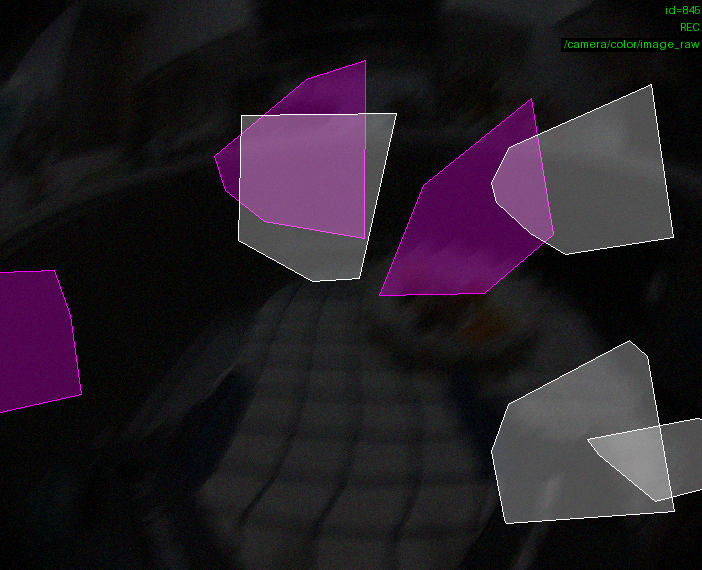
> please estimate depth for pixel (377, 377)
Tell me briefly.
Pixel (377, 377) appears at a camera distance of 31.1 cm.
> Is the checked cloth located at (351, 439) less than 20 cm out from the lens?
no
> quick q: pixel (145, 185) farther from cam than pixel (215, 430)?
yes
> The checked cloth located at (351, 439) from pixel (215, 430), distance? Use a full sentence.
The direct distance between the checked cloth located at (351, 439) and pixel (215, 430) works out to 19.4 cm.
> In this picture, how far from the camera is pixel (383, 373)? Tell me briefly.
The camera is separated from pixel (383, 373) by 31.6 cm.
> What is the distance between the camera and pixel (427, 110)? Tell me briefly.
The z-distance from the camera to pixel (427, 110) is 110.6 cm.
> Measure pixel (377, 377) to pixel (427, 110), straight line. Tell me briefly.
Between pixel (377, 377) and pixel (427, 110), the distance is 138.3 cm.
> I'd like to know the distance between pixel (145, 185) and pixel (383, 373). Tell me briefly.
distance from pixel (145, 185) to pixel (383, 373) is roughly 95.3 cm
